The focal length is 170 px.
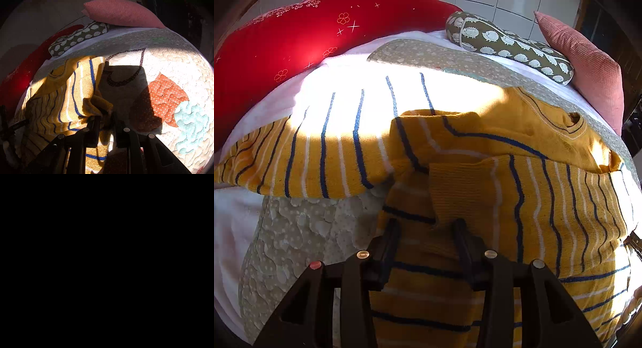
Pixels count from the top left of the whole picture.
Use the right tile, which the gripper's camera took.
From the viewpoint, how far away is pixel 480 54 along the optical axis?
0.303 meters

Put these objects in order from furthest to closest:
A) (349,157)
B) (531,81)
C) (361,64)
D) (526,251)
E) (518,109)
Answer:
(531,81)
(361,64)
(518,109)
(349,157)
(526,251)

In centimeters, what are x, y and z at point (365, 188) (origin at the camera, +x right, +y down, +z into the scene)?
(-4.8, 0.6, 12.2)

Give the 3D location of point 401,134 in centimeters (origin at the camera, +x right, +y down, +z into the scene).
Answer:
(-2.1, -3.8, 13.2)

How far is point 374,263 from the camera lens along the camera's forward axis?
0.071 metres

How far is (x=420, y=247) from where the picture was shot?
4.17 inches

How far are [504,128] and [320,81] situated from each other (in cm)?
31.7

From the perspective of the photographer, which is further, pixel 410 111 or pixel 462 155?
pixel 410 111

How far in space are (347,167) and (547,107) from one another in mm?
284

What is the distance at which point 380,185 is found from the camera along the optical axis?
5.27 inches

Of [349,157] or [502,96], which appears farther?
[502,96]

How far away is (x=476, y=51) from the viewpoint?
0.300 m

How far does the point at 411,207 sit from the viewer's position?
4.48 inches

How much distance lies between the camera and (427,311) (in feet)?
0.285

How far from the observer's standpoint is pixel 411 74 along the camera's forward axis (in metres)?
0.166

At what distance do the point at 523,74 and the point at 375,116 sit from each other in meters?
0.360

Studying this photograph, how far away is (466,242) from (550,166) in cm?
12.5
